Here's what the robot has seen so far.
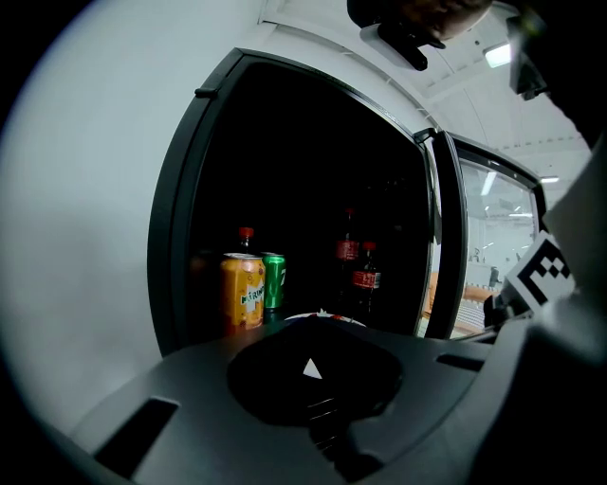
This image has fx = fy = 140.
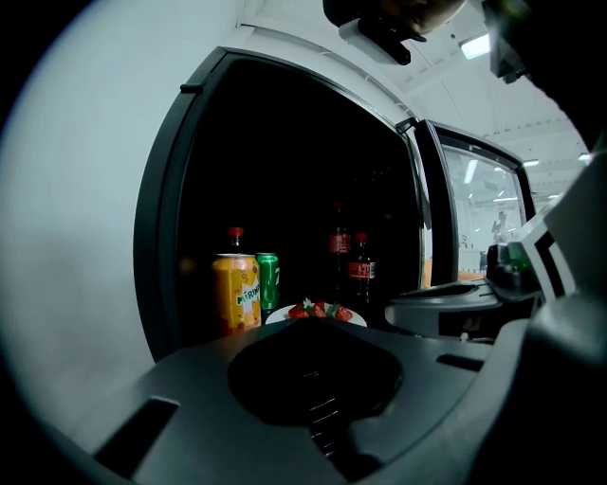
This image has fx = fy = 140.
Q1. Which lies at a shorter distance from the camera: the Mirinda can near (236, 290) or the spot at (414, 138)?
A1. The Mirinda can near (236, 290)

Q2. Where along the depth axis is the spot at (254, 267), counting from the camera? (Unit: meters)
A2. ~0.16 m

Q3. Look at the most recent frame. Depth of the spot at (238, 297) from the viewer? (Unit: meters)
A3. ~0.14 m

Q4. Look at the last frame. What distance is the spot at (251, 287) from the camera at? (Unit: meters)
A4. ~0.16 m

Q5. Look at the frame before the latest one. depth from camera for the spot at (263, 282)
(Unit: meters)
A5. ~0.18 m

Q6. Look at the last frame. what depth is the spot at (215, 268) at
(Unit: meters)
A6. ~0.14 m

